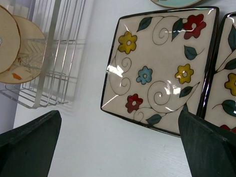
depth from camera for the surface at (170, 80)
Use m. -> Roughly 0.336 metres.
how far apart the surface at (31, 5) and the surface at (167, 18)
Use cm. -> Roughly 57.8 centimetres in a straight line.
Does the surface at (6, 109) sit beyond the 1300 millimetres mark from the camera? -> no
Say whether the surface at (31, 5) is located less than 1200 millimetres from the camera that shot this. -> yes
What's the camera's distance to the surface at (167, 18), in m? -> I'd say 0.351 metres.
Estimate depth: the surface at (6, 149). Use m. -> About 0.081 metres.
